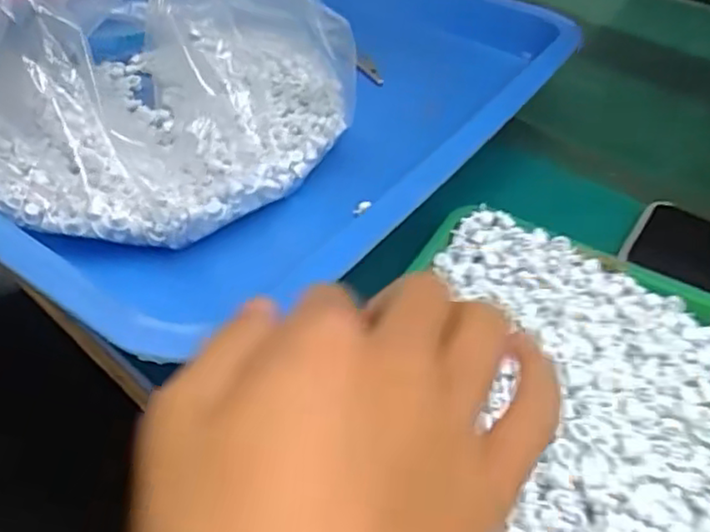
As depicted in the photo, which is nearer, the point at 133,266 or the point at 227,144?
the point at 133,266

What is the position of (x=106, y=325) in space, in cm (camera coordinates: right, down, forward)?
(-9.6, 2.2, 25.6)

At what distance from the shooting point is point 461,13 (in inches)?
21.52

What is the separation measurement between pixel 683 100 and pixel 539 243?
0.998ft

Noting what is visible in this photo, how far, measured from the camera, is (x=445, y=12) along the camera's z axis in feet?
1.81

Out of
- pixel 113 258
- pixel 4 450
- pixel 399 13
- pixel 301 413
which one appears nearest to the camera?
pixel 301 413

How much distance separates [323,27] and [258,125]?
2.84 inches

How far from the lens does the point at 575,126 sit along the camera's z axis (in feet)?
1.74

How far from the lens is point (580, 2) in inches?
32.58

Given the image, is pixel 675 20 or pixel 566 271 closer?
pixel 566 271

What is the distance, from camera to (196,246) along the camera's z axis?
1.086 ft

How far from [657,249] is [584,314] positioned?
12.6 centimetres

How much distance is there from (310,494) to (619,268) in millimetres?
256

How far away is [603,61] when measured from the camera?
0.63 meters

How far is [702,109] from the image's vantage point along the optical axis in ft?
1.83

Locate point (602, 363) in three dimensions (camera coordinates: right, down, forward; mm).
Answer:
(109, 42, 313)

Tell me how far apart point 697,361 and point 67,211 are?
0.30 metres

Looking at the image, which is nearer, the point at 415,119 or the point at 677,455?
the point at 677,455

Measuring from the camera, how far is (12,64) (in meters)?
0.33

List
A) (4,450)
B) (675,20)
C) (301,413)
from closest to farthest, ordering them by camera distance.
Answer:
(301,413), (4,450), (675,20)

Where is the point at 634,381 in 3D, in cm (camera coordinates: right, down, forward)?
(12.0, 4.8, 30.7)

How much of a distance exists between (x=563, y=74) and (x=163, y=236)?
0.41 m

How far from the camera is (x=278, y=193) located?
0.35m
